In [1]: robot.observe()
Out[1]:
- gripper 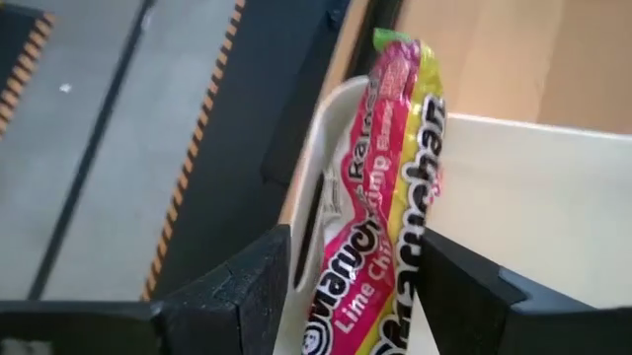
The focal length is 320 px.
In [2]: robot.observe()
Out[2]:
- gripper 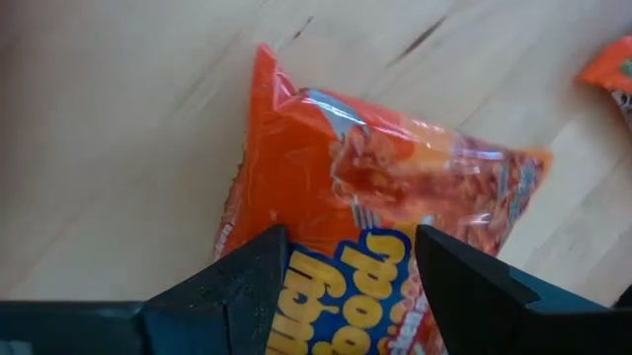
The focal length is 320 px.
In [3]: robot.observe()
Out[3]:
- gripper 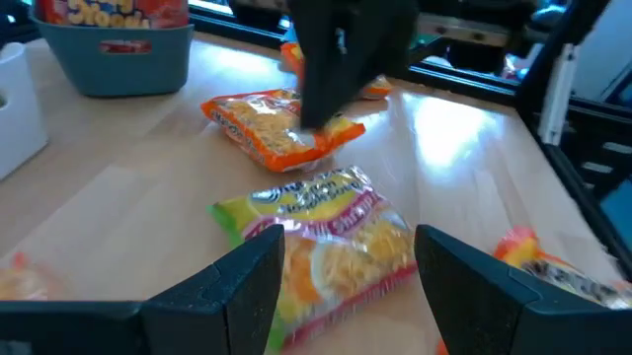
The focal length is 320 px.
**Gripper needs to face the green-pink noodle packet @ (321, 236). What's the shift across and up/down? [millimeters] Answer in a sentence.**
Go 9 mm left and 51 mm down.

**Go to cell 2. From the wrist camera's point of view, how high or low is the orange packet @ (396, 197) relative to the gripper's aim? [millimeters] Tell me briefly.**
14 mm up relative to the gripper axis.

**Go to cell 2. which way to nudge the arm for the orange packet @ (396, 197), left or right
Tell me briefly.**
Right, as far as I can tell.

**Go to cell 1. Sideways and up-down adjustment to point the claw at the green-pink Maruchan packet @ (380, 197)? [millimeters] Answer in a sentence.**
Adjust 10 mm right and 15 mm up.

